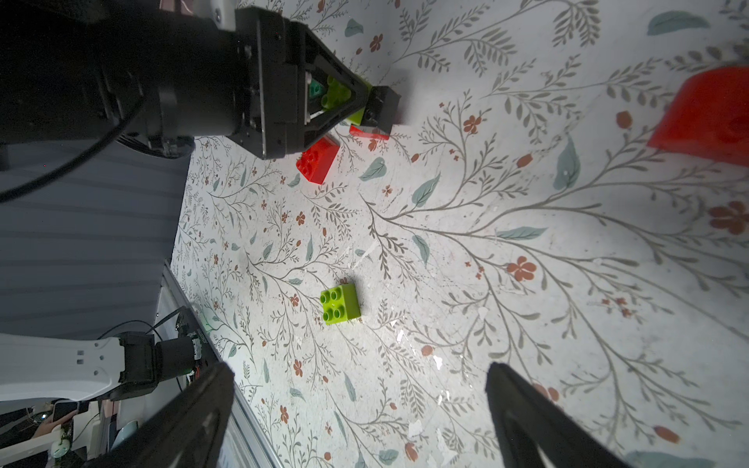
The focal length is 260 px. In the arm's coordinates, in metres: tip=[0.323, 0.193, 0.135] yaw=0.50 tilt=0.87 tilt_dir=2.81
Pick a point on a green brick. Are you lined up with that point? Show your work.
Green brick: at (339, 299)
Spot straight below the gripper: (473, 324)
Gap right in the image ≈ -0.120 m
Gap up in the image ≈ 0.010 m
Image right, in the arm's axes = (cos(yaw), sin(yaw)) = (cos(0.50), sin(0.50)) = (0.878, 0.479)
Image up, in the arm's axes = (-sin(yaw), cos(yaw)) = (-0.479, 0.878)
Move = gap right × image right + gap up × image up = -0.120 × (0.878, 0.479) + 0.010 × (-0.479, 0.878) = (-0.110, -0.049) m
Target = tip + move = (0.323, 0.193) + (-0.110, -0.049) = (0.213, 0.144) m
Distance to move = √((-0.110)² + (-0.049)²) = 0.120 m
Lined up (within 0.02 m)? 0.120 ≥ 0.02, so no
